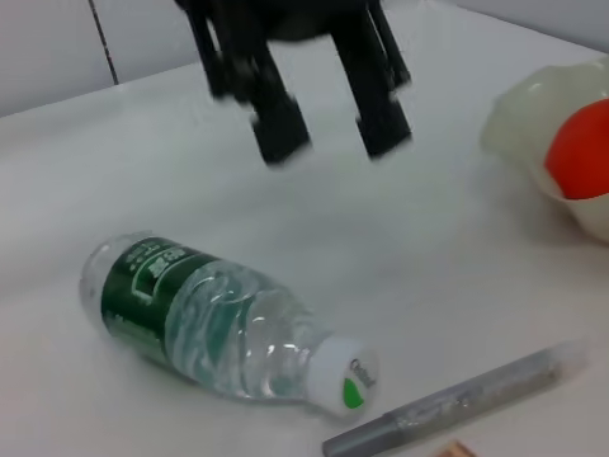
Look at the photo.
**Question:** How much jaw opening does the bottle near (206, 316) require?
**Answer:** 60 mm.

